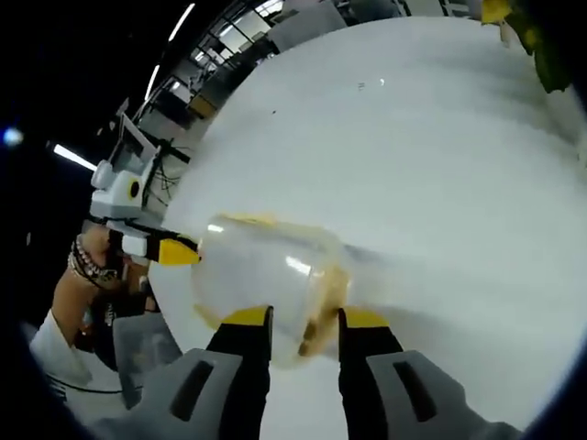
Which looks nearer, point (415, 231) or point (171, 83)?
point (415, 231)

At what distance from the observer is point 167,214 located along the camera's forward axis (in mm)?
617

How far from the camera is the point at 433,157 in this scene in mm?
167

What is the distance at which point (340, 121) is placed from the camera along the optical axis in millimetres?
263

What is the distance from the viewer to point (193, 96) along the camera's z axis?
3747 mm

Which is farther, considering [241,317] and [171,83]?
[171,83]

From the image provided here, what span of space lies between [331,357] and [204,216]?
0.376m

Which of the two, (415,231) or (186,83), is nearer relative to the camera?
(415,231)

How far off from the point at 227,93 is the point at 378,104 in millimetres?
5114

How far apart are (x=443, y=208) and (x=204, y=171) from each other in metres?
0.563

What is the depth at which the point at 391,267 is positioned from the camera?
0.160 meters

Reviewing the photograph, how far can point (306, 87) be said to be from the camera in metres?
0.369

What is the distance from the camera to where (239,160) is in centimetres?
39.3

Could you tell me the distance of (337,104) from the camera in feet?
0.932

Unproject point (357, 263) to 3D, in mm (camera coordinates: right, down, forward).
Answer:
(54, 39, 180)

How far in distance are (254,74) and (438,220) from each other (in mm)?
1010

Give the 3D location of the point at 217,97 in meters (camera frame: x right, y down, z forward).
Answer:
(-2.059, -3.095, 3.724)

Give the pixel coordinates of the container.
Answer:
(261, 270)
